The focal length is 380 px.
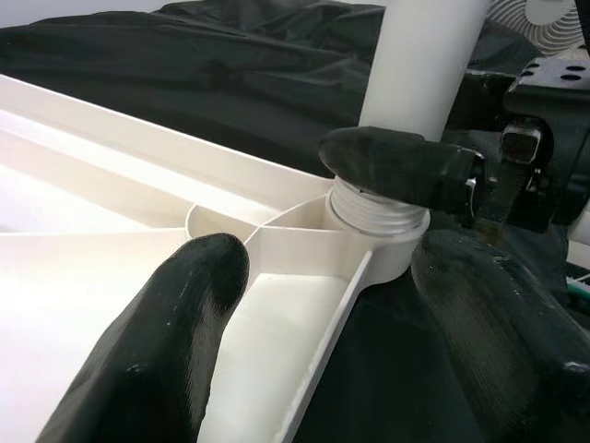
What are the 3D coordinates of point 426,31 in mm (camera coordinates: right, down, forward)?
(48, -70, 136)

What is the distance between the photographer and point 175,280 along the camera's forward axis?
0.228ft

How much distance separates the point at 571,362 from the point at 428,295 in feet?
0.12

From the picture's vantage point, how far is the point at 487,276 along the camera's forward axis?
7.1 centimetres

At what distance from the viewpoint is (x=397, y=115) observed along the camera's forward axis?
0.500 feet

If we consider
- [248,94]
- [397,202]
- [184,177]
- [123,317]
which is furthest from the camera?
[248,94]

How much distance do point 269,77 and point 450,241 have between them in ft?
1.33

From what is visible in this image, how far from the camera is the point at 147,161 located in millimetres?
235

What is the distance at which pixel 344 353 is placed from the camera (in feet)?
0.57

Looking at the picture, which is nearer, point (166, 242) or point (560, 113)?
point (560, 113)

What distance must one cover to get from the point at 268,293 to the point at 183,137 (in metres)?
0.11

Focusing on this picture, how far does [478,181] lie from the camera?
135 millimetres

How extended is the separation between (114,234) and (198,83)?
11.97 inches

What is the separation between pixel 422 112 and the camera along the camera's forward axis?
0.488 feet

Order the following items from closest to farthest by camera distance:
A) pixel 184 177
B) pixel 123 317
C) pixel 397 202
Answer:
pixel 123 317, pixel 397 202, pixel 184 177

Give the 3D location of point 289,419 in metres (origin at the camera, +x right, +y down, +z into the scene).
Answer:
(-0.002, 0.060, 0.115)

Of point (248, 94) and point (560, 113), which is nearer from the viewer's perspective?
point (560, 113)

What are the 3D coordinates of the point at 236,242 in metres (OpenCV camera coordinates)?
(-0.015, 0.005, 0.094)

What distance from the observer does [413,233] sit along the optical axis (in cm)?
18.5

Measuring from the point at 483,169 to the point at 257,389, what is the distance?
0.395 ft

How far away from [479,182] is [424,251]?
5.8 cm

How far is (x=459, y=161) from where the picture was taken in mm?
134
